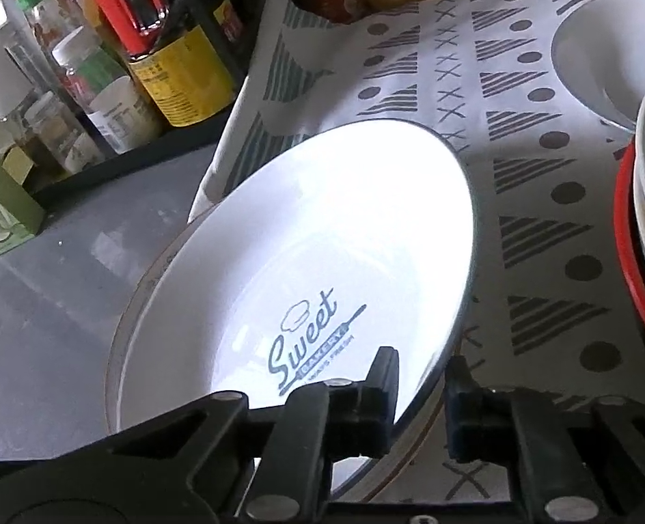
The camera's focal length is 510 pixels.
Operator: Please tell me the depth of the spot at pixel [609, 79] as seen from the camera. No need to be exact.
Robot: 266 millimeters
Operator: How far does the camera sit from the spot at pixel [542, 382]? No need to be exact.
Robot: 198 millimeters
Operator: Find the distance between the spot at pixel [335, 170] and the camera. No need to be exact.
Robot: 209 millimeters
